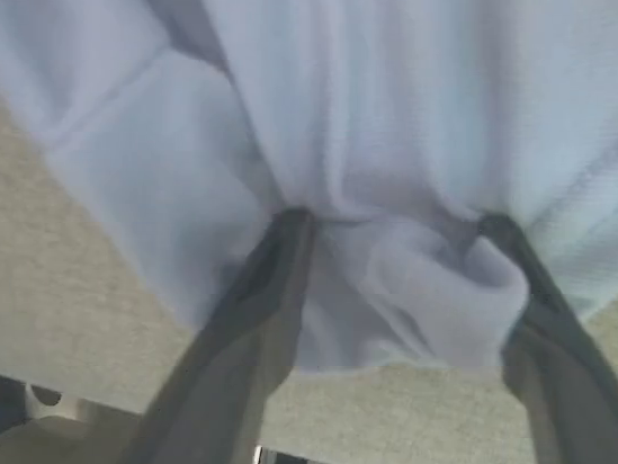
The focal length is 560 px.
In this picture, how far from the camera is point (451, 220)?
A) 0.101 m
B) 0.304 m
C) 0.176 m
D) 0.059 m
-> A
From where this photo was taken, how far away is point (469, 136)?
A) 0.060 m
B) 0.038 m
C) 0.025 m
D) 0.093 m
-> D
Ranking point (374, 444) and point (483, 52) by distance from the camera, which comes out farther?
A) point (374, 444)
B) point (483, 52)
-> A
